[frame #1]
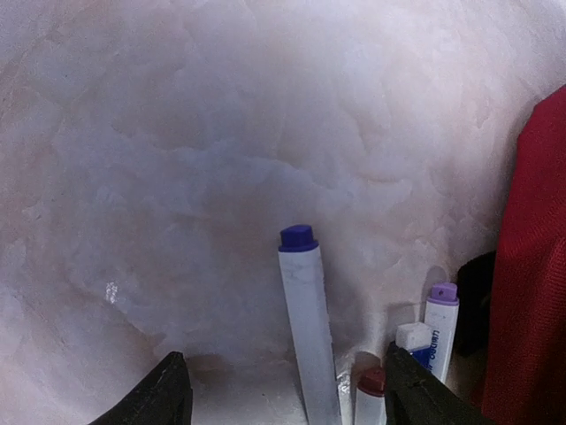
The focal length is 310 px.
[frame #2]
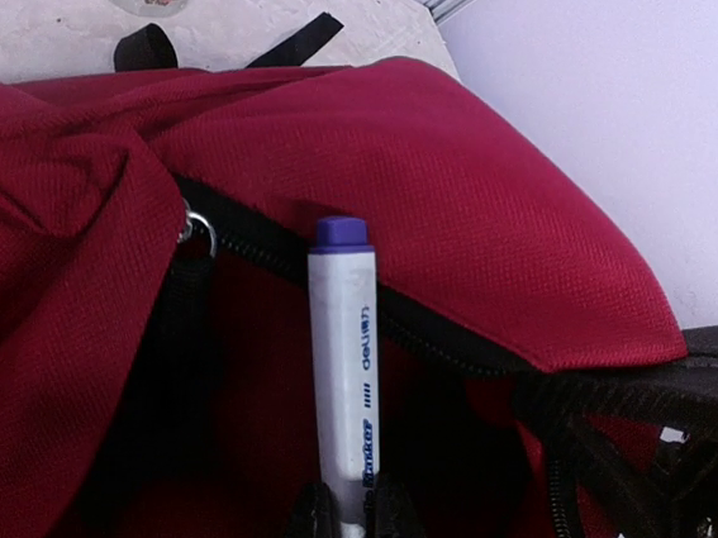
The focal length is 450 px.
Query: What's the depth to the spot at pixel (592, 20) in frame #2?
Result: Roughly 48.6 centimetres.
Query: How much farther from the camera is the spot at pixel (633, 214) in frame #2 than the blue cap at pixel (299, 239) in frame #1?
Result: 38.4 centimetres.
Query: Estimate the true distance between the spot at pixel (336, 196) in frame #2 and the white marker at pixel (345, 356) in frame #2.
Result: Roughly 3.1 centimetres.
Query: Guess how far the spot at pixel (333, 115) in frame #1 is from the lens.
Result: Roughly 10.3 centimetres.
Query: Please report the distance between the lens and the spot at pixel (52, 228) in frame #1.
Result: Roughly 8.8 centimetres.
